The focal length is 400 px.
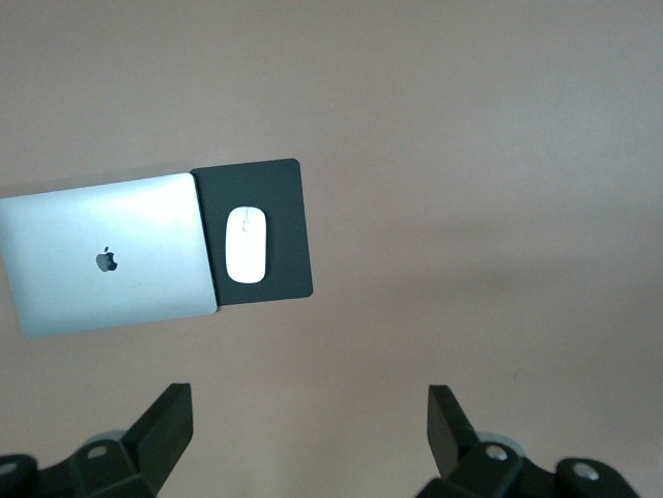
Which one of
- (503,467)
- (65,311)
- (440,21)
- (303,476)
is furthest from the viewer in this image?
(303,476)

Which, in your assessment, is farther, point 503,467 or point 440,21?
point 440,21

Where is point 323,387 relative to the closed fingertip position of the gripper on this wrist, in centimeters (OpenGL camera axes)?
(-0.7, -15.0, -47.2)

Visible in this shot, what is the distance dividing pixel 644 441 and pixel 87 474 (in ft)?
2.773

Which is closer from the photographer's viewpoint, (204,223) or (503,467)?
(503,467)

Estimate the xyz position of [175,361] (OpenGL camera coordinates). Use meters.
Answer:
(-0.249, -0.169, -0.625)

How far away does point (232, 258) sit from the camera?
1.923 ft

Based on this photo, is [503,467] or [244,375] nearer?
[503,467]

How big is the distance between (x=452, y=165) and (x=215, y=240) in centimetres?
36.6

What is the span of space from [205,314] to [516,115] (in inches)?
21.50

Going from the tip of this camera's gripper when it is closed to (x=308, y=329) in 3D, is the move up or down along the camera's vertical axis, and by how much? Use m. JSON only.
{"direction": "down", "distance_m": 0.055}

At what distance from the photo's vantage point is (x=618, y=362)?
2.100ft

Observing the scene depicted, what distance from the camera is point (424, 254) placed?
60.9 centimetres

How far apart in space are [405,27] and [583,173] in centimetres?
33.9

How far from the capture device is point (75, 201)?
1.884ft

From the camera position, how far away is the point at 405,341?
0.628 metres

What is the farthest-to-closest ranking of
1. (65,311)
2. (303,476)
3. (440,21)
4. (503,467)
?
1. (303,476)
2. (65,311)
3. (440,21)
4. (503,467)

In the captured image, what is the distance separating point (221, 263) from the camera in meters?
0.601

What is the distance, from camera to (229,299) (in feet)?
2.004

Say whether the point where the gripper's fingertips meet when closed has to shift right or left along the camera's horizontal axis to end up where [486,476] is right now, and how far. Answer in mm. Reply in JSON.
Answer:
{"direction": "right", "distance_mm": 47}

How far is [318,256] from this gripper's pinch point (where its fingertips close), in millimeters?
445

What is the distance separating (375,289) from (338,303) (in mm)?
61

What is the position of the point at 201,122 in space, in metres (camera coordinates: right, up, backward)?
(-0.191, 0.187, -0.573)

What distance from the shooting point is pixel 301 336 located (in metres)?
0.623

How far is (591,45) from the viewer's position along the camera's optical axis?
0.570m

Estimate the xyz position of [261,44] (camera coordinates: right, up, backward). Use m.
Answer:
(-0.103, 0.293, -0.560)

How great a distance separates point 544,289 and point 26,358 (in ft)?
2.661
